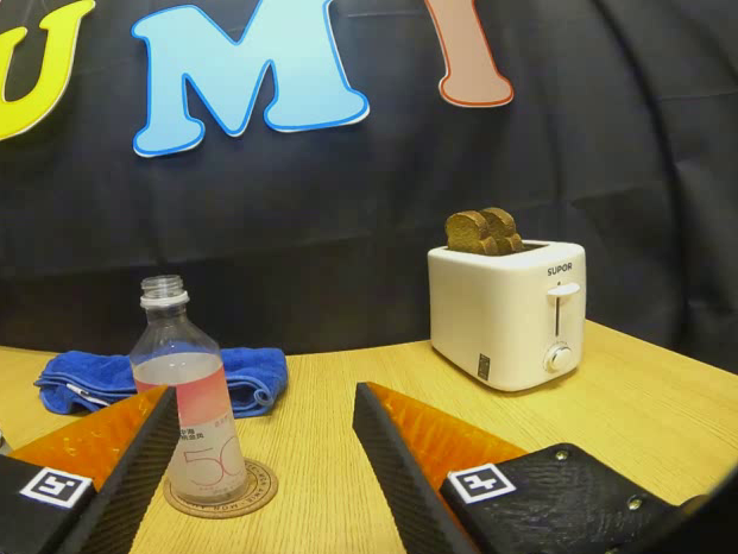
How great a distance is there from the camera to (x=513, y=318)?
0.357 m

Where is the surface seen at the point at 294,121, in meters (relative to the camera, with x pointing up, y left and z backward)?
(0.252, 0.099, -0.500)

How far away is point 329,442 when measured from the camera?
32.4 centimetres

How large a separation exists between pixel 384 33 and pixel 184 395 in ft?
2.019

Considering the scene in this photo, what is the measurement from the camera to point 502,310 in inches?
14.34

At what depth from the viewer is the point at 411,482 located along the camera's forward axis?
0.089 metres

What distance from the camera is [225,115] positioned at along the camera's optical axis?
1.588ft

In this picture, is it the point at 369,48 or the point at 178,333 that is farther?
the point at 369,48

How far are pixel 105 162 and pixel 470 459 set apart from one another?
2.076ft

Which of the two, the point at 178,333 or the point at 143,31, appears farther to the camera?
the point at 143,31

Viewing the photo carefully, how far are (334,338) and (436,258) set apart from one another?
7.94 inches

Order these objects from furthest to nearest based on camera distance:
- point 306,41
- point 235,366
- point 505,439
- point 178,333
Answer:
1. point 306,41
2. point 235,366
3. point 505,439
4. point 178,333

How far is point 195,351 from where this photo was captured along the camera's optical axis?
0.200 m

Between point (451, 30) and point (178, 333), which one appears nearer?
point (178, 333)

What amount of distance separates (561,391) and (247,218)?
47.9 cm

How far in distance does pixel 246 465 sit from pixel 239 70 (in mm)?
580

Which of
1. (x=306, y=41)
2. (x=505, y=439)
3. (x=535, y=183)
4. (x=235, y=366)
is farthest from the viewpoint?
(x=535, y=183)

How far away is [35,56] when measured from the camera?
1.304 ft

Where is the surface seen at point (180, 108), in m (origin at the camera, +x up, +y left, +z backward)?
(0.287, 0.274, -0.471)

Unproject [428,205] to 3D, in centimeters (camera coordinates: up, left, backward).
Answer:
(11.5, -9.0, -54.9)

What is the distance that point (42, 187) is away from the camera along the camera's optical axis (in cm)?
45.5

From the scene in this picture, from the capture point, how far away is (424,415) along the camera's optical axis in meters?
0.126

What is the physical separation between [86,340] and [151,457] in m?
0.594
